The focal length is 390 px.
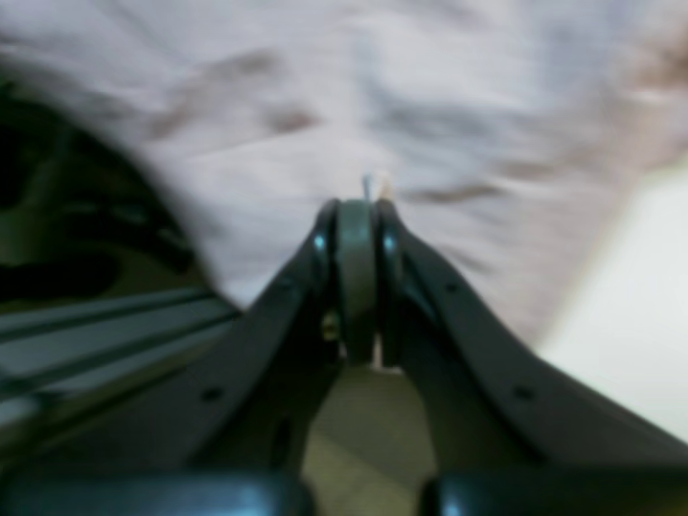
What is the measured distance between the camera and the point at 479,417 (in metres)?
0.060

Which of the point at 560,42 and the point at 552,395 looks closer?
the point at 552,395

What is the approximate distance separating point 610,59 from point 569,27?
0.023 metres

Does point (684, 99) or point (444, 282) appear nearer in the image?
point (444, 282)

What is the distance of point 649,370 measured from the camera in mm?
157

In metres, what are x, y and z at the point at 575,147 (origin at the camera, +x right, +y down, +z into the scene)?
(0.098, -0.046, 0.159)

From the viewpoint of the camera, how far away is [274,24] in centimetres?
17.7

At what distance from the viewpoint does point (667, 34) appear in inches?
5.93

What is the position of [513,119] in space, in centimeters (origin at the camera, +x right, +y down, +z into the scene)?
(7.2, -5.9, 16.1)

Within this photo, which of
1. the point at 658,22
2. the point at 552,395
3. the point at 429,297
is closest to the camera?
the point at 552,395

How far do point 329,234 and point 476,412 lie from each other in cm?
5.1

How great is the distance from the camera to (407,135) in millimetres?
161

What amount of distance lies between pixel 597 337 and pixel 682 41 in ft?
0.418

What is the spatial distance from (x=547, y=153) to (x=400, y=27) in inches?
3.36

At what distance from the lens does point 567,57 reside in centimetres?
16.1

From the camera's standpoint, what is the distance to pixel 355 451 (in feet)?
3.077

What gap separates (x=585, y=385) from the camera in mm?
162

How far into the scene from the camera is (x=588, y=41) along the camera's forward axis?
158 mm

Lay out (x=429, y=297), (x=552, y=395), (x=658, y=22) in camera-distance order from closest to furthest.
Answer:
(x=552, y=395), (x=429, y=297), (x=658, y=22)

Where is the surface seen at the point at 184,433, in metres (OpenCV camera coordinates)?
(-0.020, 0.023, 0.052)

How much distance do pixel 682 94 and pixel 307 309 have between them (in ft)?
0.595

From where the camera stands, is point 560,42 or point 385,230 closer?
point 385,230
